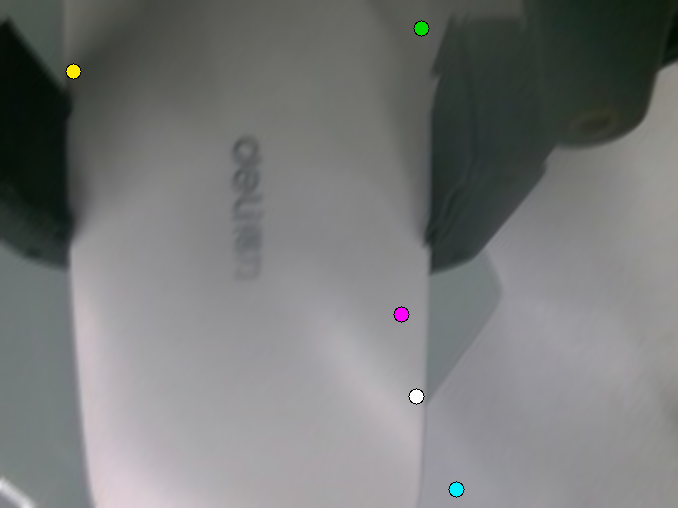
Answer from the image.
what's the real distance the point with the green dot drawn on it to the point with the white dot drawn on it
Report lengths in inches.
2.3 inches

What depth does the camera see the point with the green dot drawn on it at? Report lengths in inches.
3.3 inches

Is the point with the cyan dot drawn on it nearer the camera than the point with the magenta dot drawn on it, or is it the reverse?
The point with the magenta dot drawn on it

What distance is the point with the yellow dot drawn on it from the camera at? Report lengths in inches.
3.3 inches

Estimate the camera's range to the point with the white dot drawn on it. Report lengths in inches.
3.7 inches

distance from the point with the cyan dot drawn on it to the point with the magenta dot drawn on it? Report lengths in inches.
9.7 inches

